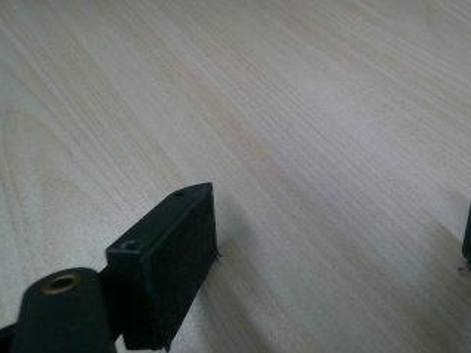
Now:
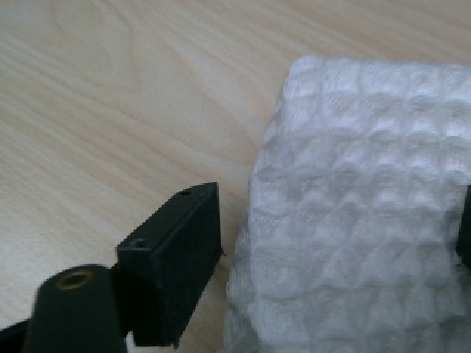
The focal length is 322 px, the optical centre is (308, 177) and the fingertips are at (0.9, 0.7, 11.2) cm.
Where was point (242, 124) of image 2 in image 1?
out of view
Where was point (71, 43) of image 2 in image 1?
[452, 49]
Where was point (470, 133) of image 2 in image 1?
out of view
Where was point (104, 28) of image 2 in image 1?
out of view
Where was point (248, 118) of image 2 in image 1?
out of view
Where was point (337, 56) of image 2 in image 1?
out of view
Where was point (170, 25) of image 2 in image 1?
out of view
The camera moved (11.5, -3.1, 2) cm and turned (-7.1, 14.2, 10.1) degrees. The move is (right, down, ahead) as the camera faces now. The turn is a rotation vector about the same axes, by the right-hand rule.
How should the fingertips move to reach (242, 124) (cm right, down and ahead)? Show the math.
Same point in image 1: out of view, so can't triangulate
Estimated depth ≈ 12.8 cm
Right of the camera = (x - centre x) * depth / focal length = (242 - 308) * 12.8 / 322 = -2.6 cm
Down from the camera = (y - centre y) * depth / focal length = (124 - 177) * 12.8 / 322 = -2.1 cm
From the fingertips = (right, down, depth) - fingertips = (-2.6, -2.1, 12.8) - (0.9, 0.7, 11.2) = (-3.5, -2.8, 1.6) cm
Between the fingers? no
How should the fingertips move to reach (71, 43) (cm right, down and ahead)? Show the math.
Same point in image 1: (452, 49)
Lens distortion: small
With the camera's turn undone = (452, 49) rotated by (7.1, -14.2, -10.1) degrees = (343, -6)
Shift in x = 343 - 71 = 272 px
Pixels from centre = 343 - 308 = 35 px
Depth = (focal length * move right - pixels from centre * move ahead) / shift = (322 * 11.5 - 35 * 2) / 272 = (3703 - 70) / 272 = 3633 / 272 = 13.4 cm
Right of the camera = (x - centre x) * depth / focal length = (71 - 308) * 13.4 / 322 = -9.9 cm
Down from the camera = (y - centre y) * depth / focal length = (43 - 177) * 13.4 / 322 = -5.6 cm
From the fingertips = (right, down, depth) - fingertips = (-9.9, -5.6, 13.4) - (0.9, 0.7, 11.2) = (-10.8, -6.3, 2.2) cm
Between the fingers? no
